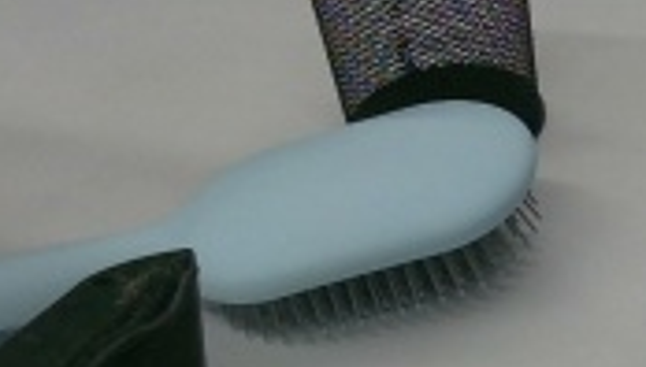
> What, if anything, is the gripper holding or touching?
Apparently a light blue hairbrush
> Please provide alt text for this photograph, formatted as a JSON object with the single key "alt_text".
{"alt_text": "A light blue hairbrush with dark bristles on a pale surface, with dark gripper fingers at the edges of the view."}
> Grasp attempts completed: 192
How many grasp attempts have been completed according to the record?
According to the record, 192 grasp attempts have been completed.
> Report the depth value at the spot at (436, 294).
10.1 inches
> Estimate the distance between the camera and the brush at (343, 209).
9.3 inches
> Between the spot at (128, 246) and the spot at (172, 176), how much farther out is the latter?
3.5 inches
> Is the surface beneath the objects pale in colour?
Yes, the surface is pale in colour.
